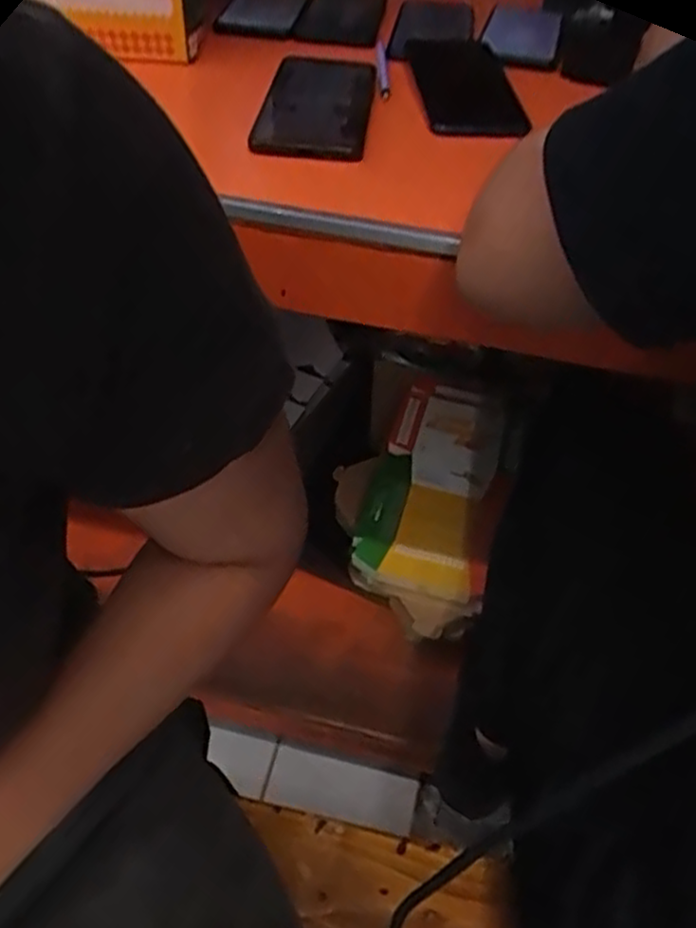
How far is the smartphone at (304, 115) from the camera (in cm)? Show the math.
Edge pixels: (257, 115), (370, 115)
Physical size across the line of sight ≈ 8.8 cm
Size in the image = 370 - 257 = 113 px
Focal length ≈ 740 px
Depth = focal length · physical size / size in the image = 740 · 8.8 / 113 = 57.6 cm
